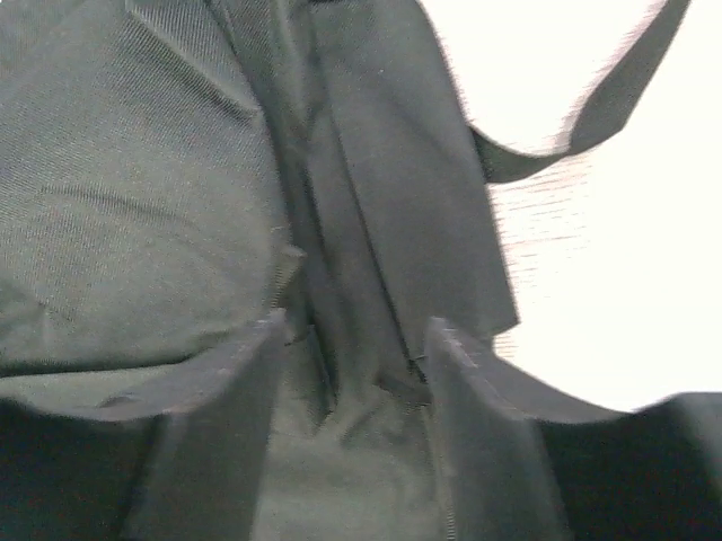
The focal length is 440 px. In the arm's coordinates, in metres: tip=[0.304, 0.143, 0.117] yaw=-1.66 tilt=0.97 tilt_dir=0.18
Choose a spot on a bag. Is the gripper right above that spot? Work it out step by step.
Bag: pixel (219, 163)
Going straight down, the gripper lands at: (389, 316)
Offset right in the picture ≈ -0.071 m
Offset up in the picture ≈ 0.066 m
Picture right, in the arm's axes = (cos(yaw), sin(yaw)) = (cos(-1.66), sin(-1.66)) = (-0.089, -0.996)
Picture up, in the arm's axes = (-sin(yaw), cos(yaw)) = (0.996, -0.089)
Move = offset right × picture right + offset up × picture up = -0.071 × (-0.089, -0.996) + 0.066 × (0.996, -0.089) = (0.072, 0.065) m
Goal = tip + move = (0.304, 0.143) + (0.072, 0.065) = (0.376, 0.208) m
Distance to move = √(0.072² + 0.065²) = 0.097 m
Lined up (within 0.02 m)? 0.097 ≥ 0.02, so no
